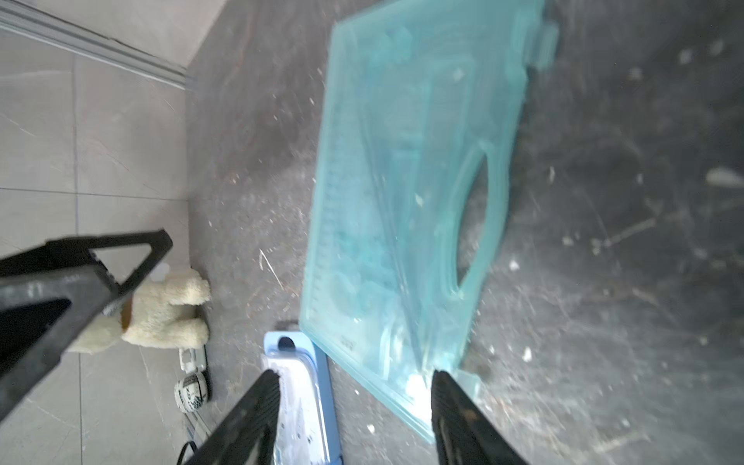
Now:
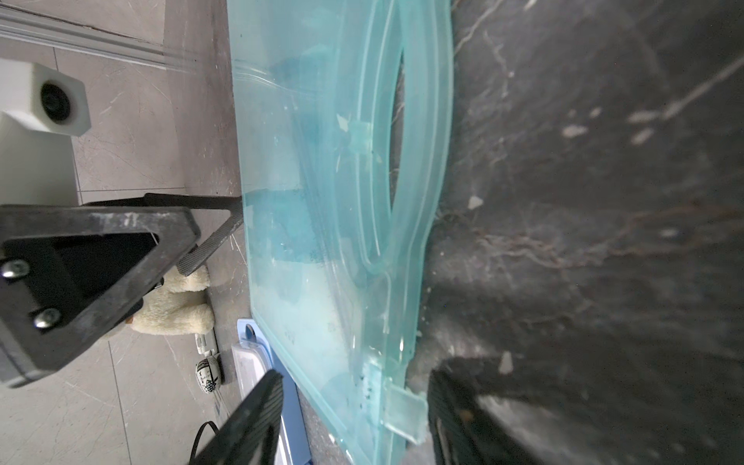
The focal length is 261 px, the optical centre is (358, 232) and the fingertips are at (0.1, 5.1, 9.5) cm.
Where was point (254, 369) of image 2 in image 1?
[289, 376]
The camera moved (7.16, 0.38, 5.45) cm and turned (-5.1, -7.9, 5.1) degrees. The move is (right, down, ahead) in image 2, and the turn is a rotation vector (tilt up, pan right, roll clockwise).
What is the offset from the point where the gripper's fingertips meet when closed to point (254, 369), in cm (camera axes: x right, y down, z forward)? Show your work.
Match in image 1: (289, 376)
Lens distortion: small
Without the rotation = (289, 376) rotated by (5.1, 7.9, -5.1) degrees = (340, 348)
Disparity in x = 340 - 254 = 86 px
Pixels from centre = 340 - 358 = -18 px
Depth = (focal length × move right - pixels from centre × move ahead) / disparity = (261 × 7.16 - (-18) × 5.45) / 86 = (1868.76 - (-98.1)) / 86 = 1966.86 / 86 = 22.9 cm
Right of the camera ≈ -9.2 cm
Down from the camera ≈ 11.2 cm
From the fingertips = (right, down, depth) - fingertips = (-9.2, 11.2, 22.9) - (0.1, 5.1, 9.5) = (-9.3, 6.1, 13.4) cm
Between the fingers? no
